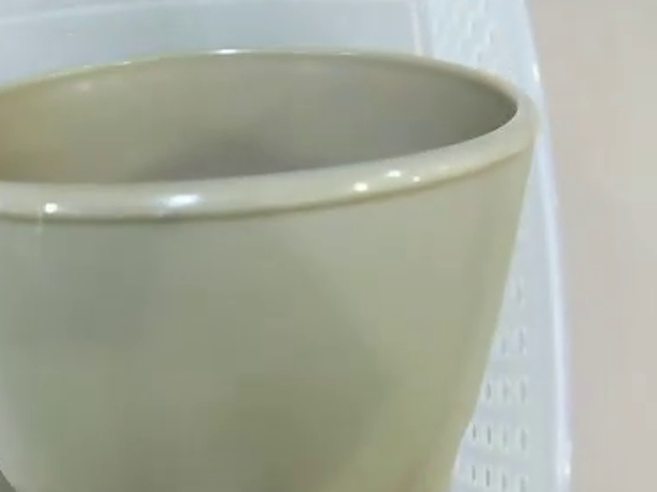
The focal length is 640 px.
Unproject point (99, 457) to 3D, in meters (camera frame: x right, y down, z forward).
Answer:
(-0.024, 0.022, 0.062)

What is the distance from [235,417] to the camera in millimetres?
59

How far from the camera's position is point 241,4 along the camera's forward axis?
25.7cm

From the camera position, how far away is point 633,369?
0.732ft

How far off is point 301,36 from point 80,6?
97 millimetres

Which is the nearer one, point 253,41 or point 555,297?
point 555,297

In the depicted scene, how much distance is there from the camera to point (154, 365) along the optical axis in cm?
5.5

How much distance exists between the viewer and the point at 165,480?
0.063 m

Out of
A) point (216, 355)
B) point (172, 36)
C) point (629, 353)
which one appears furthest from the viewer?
point (172, 36)

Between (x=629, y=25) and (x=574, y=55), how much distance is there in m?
0.044

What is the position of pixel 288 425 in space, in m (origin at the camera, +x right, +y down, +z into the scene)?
(-0.004, 0.018, 0.061)

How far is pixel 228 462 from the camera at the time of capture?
2.44 inches

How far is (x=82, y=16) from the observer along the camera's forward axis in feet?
0.835

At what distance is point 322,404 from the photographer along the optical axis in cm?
6.1

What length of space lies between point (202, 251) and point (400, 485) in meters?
0.042

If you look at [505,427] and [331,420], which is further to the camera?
[505,427]

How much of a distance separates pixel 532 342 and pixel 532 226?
2.7cm

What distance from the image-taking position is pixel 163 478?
63mm

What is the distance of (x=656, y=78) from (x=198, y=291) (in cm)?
28.7

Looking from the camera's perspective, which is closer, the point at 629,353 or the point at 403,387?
the point at 403,387

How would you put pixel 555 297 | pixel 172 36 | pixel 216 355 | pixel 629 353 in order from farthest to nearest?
pixel 172 36, pixel 629 353, pixel 555 297, pixel 216 355

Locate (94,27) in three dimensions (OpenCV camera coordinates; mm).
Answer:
(-98, -96, 253)
